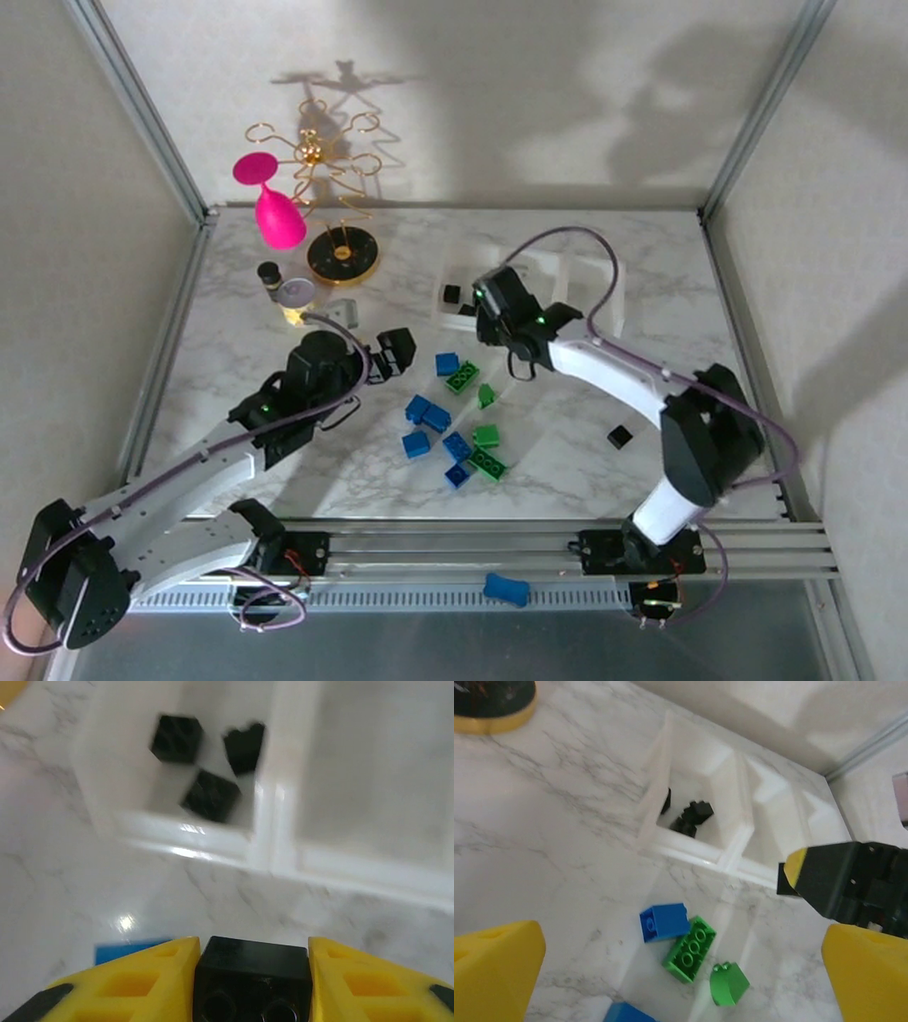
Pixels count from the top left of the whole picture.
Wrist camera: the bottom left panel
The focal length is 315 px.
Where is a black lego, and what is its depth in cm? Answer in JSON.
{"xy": [252, 970], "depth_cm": 7.8}
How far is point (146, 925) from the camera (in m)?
0.226
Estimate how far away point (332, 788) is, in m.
0.229
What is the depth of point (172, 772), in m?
0.251
